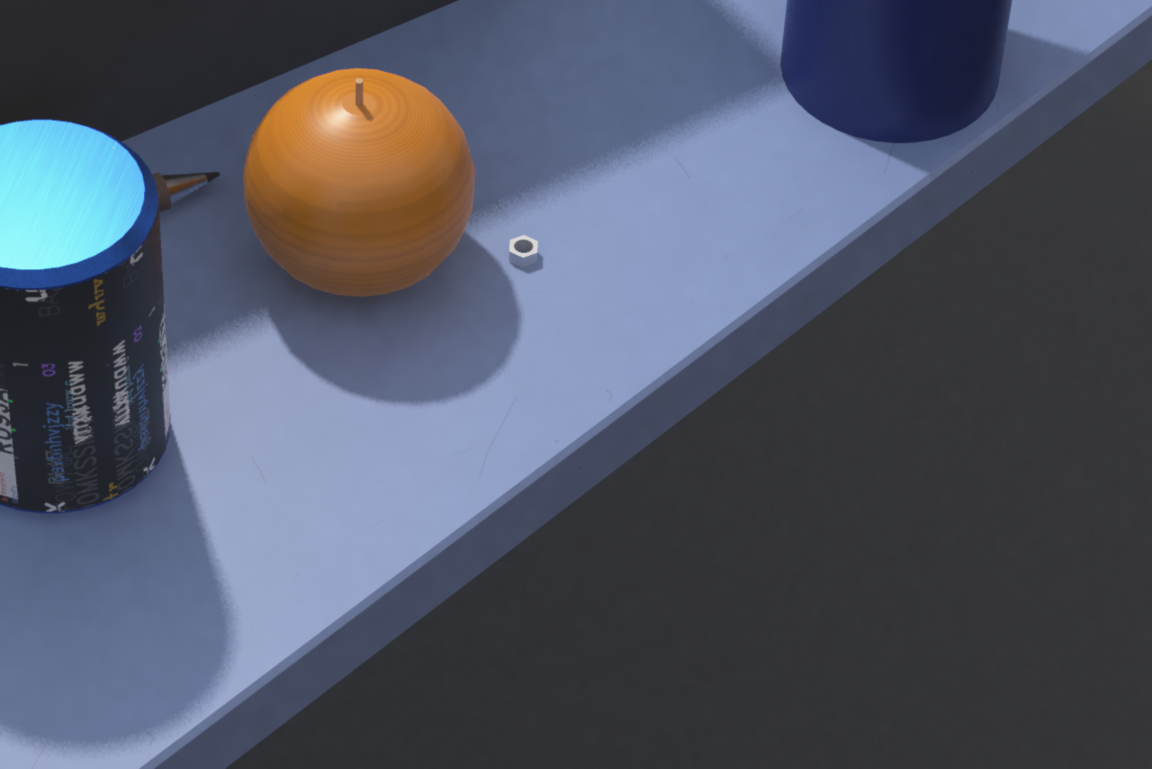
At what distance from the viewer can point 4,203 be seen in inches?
45.33

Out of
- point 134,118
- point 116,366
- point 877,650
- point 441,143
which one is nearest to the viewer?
point 116,366

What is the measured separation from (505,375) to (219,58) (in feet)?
0.553

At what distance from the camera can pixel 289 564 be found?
1.201 m

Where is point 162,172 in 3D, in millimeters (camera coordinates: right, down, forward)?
(-145, -74, 1323)

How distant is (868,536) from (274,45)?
795mm

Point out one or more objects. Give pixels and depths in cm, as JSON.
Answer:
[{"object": "nut", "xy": [523, 245], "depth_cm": 130.2}]

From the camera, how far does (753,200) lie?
1.325 meters

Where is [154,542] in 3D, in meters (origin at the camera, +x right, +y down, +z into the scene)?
(-0.135, 0.050, 1.205)

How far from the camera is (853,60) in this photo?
1.326 meters

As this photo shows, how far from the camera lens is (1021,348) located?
2.172 metres

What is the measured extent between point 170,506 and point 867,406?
966 millimetres

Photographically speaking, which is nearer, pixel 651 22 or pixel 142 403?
pixel 142 403

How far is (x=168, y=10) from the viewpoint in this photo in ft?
4.280

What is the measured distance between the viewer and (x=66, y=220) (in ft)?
3.764

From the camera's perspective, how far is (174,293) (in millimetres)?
1282

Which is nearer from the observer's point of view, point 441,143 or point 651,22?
point 441,143

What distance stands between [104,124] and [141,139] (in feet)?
0.056
